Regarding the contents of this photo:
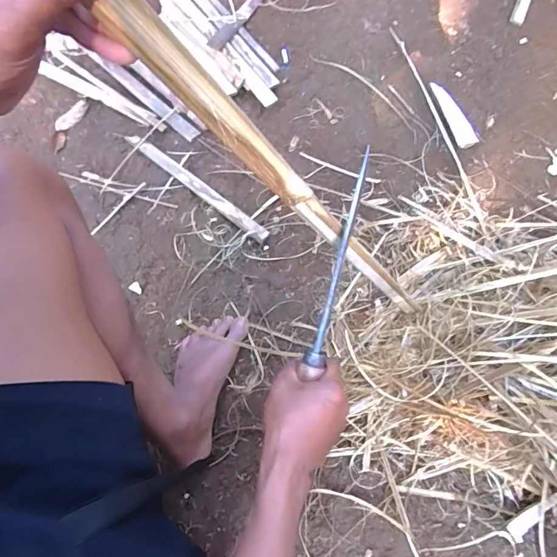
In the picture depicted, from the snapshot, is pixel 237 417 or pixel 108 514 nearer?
pixel 108 514

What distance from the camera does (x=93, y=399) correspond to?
0.381 meters

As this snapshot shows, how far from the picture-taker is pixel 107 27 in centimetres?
23.5

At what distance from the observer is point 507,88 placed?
2.820 ft

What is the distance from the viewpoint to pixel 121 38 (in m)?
0.241

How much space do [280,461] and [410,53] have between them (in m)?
0.873

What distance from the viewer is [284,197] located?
37.8 cm

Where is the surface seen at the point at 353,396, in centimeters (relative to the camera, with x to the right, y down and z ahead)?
(11.3, 17.9, 63.2)

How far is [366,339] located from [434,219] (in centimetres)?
25.4

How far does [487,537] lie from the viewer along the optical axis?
56.1cm

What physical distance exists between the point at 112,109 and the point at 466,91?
29.48 inches

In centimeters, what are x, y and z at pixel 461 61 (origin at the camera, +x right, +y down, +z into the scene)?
(38.7, -45.8, 88.3)

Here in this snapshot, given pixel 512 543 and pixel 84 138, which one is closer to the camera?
pixel 512 543

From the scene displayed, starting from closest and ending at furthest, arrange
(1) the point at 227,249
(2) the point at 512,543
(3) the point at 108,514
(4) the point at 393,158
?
(3) the point at 108,514 → (2) the point at 512,543 → (1) the point at 227,249 → (4) the point at 393,158

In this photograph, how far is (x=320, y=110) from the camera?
2.866 ft

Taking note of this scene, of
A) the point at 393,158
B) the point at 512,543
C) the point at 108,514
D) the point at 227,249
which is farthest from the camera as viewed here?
the point at 393,158

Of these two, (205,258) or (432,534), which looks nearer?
(432,534)

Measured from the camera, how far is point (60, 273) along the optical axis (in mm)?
373

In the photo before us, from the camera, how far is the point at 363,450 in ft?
1.993

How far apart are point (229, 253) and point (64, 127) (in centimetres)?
50.9

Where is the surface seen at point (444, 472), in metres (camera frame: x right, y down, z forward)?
(0.233, 0.272, 0.587)

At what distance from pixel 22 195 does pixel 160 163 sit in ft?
1.675

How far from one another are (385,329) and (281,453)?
356mm
